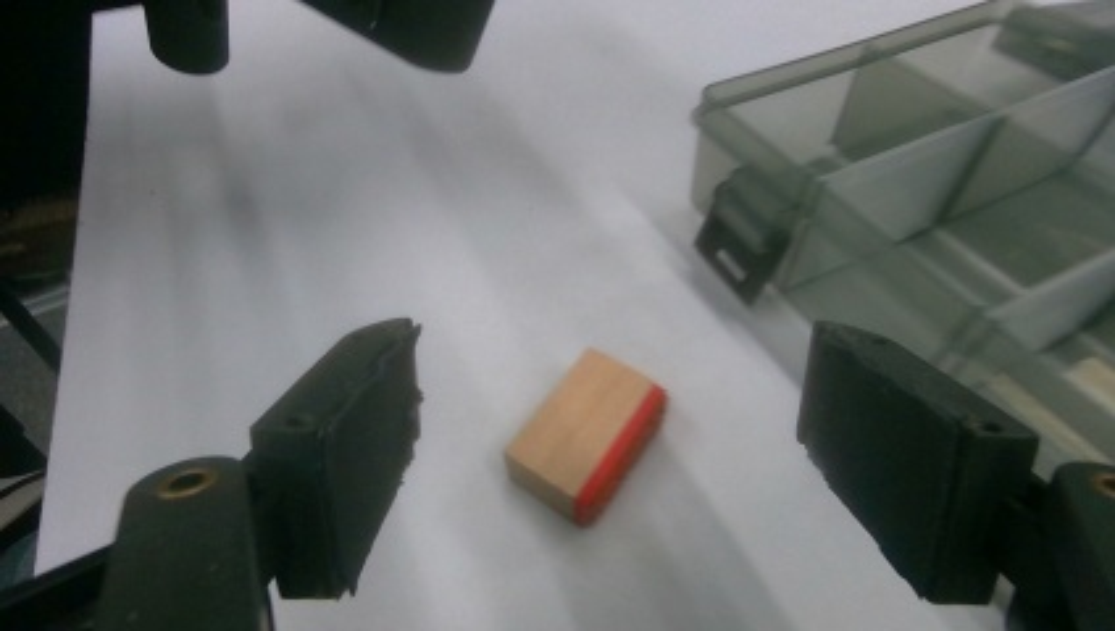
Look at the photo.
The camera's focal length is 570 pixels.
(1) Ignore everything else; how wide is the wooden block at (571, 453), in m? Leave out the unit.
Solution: 0.025
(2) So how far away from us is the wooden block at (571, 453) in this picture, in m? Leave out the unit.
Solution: 0.127
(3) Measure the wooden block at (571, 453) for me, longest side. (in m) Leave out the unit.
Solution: 0.036
